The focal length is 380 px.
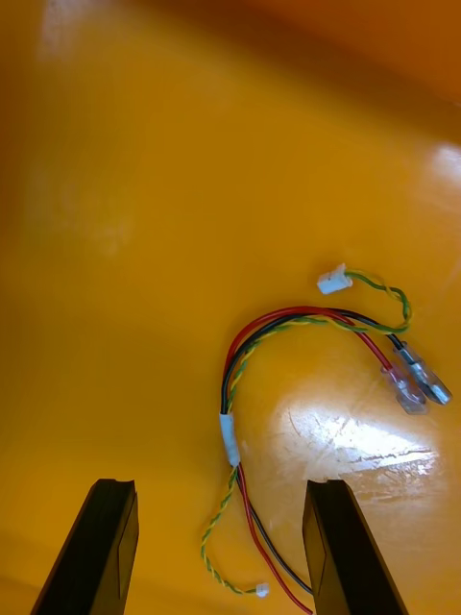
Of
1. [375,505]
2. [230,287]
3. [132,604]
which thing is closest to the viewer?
[230,287]

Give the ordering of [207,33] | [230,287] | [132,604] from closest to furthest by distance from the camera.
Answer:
1. [207,33]
2. [230,287]
3. [132,604]

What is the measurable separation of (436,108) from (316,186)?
31mm

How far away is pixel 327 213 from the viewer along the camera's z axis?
99 mm

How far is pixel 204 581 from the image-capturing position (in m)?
0.178

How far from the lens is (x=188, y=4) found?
0.082 m

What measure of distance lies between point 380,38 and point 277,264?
0.185 feet

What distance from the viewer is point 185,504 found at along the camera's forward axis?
155 mm

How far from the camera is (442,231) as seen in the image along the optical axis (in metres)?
0.098

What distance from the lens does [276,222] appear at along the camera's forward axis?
0.333ft

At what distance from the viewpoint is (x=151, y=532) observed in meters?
0.165

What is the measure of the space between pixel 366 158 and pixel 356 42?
25 millimetres

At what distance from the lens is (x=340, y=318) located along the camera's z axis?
0.111 m

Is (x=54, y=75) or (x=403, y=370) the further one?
(x=403, y=370)

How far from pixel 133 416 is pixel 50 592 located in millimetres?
65

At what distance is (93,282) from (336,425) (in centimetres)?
9.3

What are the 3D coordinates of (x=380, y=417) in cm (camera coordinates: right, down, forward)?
(5.3, 3.7, 12.6)

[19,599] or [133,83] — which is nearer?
[133,83]

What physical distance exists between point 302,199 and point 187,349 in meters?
0.057

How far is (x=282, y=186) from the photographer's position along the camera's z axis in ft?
0.320

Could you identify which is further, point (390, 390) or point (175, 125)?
point (390, 390)

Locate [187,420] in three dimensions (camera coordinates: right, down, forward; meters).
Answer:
(-0.012, 0.040, 0.134)

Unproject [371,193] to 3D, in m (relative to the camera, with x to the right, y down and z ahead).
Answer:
(0.038, -0.029, 0.096)
